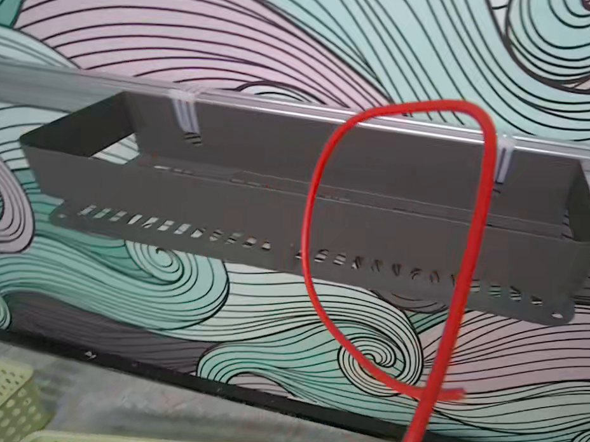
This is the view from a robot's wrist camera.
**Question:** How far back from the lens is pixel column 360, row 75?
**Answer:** approximately 0.392 m

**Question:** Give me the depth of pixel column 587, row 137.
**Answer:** approximately 0.334 m

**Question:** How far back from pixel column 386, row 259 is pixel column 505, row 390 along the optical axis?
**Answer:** approximately 0.202 m

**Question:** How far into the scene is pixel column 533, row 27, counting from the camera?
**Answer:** approximately 0.322 m

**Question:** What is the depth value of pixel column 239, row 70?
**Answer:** approximately 0.437 m

